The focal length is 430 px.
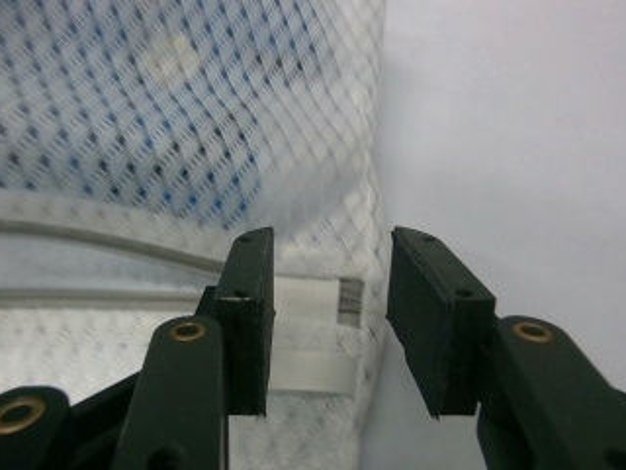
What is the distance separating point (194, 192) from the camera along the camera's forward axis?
11.8cm

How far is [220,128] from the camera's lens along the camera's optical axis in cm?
12.3

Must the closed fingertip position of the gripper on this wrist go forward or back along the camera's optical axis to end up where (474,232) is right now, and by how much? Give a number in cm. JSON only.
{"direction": "forward", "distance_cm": 2.4}

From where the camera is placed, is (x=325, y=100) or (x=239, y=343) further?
(x=325, y=100)

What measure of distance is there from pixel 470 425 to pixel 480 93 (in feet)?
0.418

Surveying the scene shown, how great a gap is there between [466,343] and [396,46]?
0.154m

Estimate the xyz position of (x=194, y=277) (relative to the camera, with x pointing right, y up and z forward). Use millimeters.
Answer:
(-32, -11, 112)

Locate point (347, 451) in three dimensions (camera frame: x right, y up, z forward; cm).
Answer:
(0.8, -5.0, 9.9)

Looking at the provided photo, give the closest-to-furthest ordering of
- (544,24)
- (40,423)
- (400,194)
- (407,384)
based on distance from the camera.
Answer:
(40,423) → (407,384) → (400,194) → (544,24)

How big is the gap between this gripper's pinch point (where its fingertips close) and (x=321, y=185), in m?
0.023

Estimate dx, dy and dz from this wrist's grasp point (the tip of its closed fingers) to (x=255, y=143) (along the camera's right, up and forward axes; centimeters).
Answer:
(-2.1, 3.3, 1.0)

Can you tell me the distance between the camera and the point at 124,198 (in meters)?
0.114

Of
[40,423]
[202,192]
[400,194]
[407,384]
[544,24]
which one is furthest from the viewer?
[544,24]

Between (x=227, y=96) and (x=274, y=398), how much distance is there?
0.086 m

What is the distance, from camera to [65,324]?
103mm

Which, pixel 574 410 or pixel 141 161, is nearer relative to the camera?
pixel 574 410

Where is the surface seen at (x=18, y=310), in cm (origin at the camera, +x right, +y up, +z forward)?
(-7.4, -1.9, 10.4)

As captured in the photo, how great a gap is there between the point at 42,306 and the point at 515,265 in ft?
0.435

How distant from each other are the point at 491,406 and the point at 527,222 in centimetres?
8.6

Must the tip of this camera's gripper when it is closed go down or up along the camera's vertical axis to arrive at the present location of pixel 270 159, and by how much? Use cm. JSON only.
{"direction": "up", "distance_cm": 2.8}

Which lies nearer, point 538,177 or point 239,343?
point 239,343

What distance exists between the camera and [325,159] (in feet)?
0.407

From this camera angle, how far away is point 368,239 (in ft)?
0.367

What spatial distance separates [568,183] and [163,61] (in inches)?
5.43

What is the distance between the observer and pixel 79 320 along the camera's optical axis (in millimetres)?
104

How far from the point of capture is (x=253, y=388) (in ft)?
0.246

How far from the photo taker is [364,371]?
93mm
